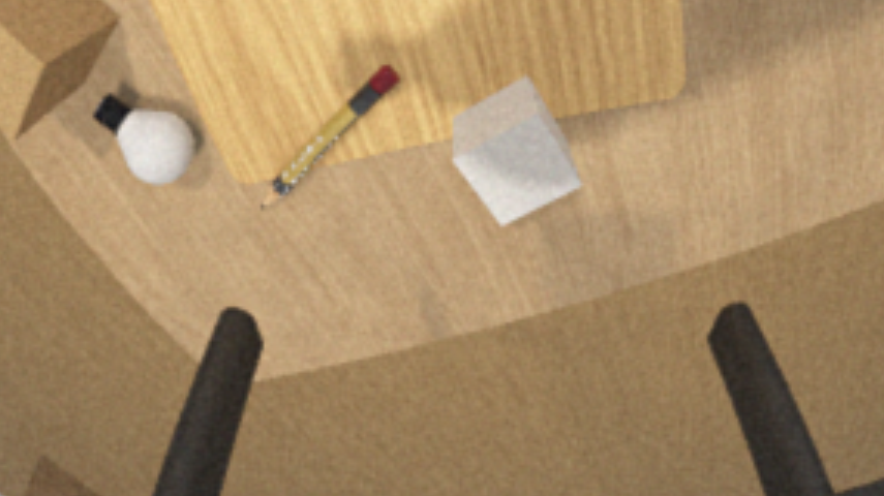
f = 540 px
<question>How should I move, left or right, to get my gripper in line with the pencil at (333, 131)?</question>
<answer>Left.</answer>
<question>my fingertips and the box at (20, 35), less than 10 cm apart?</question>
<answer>Nope.</answer>
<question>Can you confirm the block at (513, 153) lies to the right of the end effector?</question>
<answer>Yep.</answer>
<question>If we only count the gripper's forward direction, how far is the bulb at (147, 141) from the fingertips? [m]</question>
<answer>Around 0.123 m.</answer>
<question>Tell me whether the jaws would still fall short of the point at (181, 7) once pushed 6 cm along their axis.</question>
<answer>Yep.</answer>
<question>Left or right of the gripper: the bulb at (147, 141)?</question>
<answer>Left.</answer>
